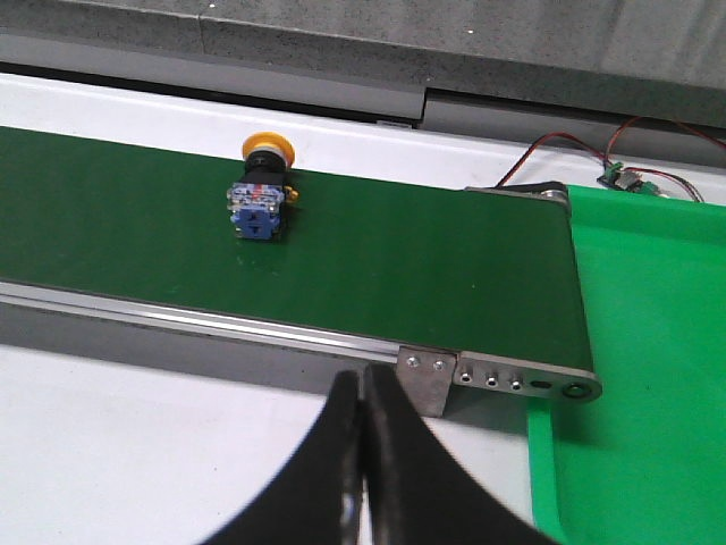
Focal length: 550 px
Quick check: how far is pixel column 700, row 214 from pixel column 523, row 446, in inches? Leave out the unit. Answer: 10.0
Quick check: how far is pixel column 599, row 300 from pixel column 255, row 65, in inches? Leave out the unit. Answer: 14.6
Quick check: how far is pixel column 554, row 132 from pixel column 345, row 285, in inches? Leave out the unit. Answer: 12.0
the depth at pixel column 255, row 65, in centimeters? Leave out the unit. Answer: 52.9
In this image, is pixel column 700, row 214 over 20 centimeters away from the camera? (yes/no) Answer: Yes
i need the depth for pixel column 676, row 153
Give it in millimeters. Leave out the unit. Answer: 535
